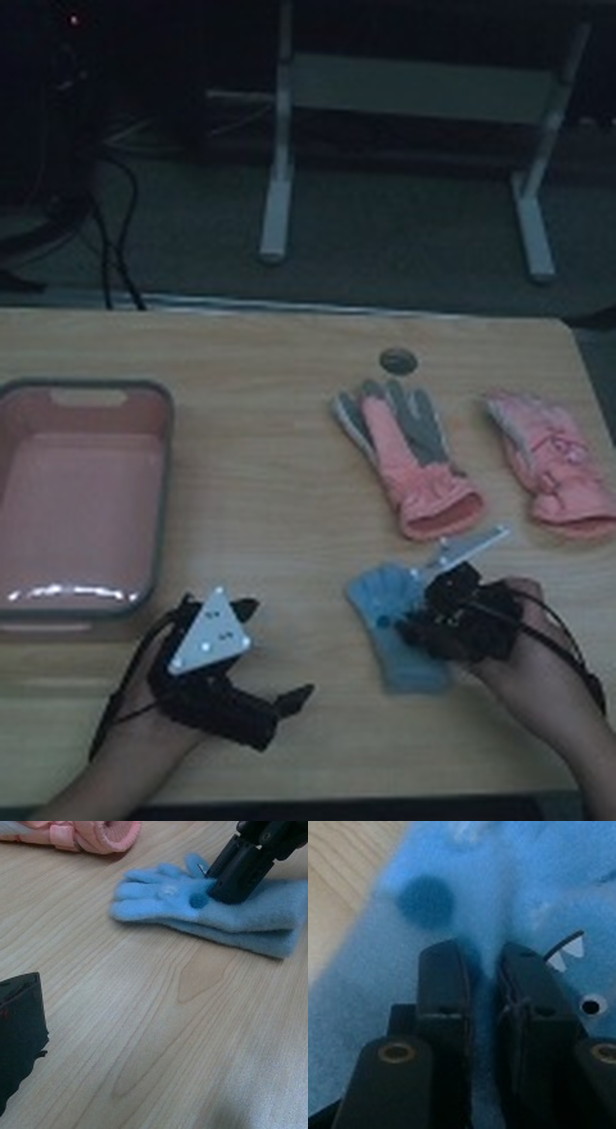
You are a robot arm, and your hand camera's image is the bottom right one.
> In this picture, how far from the camera is the blue glove at pixel x=574, y=843? Round it.
10 centimetres
> What's the depth of the surface at x=580, y=926 in this frame? Round it.
9 centimetres
> Now find how far the surface at x=525, y=1115 is from the surface at x=536, y=881. Round it.
5 centimetres
> Quick one: depth of the surface at x=519, y=1125? Round it.
8 centimetres
> Depth-wise, which is further back, the surface at x=502, y=911 or the surface at x=366, y=1062?
the surface at x=502, y=911
> Need depth of the surface at x=557, y=898 from the camera. Round it.
10 centimetres
> What distance is there between the blue glove at pixel x=574, y=843 and the surface at x=366, y=1062? Round it.
6 centimetres
